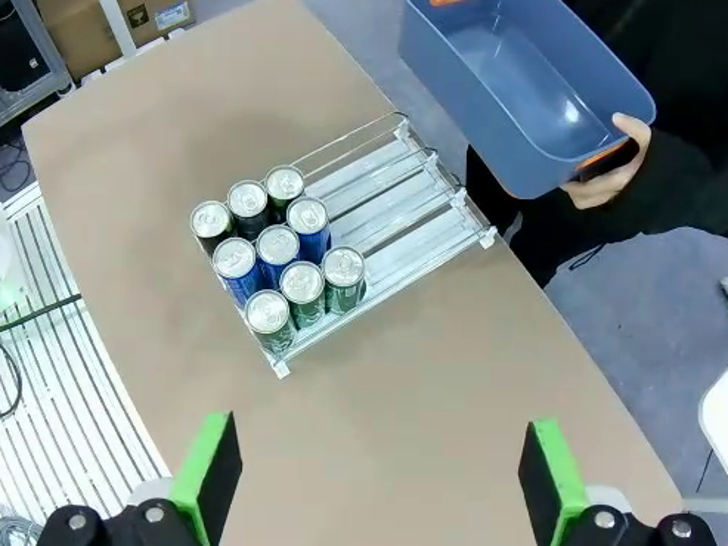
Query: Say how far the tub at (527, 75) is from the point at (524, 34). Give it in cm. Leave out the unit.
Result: 6.1
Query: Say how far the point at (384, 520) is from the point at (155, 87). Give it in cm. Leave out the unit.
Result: 80.5
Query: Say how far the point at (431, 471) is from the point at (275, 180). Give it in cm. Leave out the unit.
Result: 43.9
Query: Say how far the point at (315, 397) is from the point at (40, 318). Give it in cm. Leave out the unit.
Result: 55.4
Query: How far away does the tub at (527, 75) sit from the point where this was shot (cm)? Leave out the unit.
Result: 62.7
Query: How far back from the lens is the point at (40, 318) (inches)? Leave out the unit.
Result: 33.5
